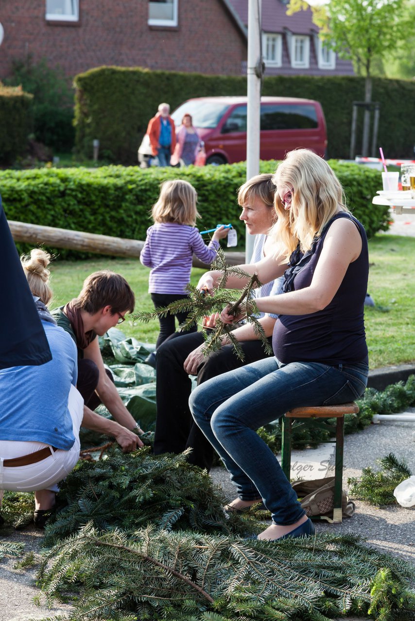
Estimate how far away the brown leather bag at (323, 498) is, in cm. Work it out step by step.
Edge pixels: (300, 502), (353, 502)
Physical size ≈ 25.3 cm
Size in the image = 353 - 300 = 53 px
Focal length ≈ 730 px
Distance from the camera = focal length · physical size / size in the image = 730 · 25.3 / 53 = 348.5 cm
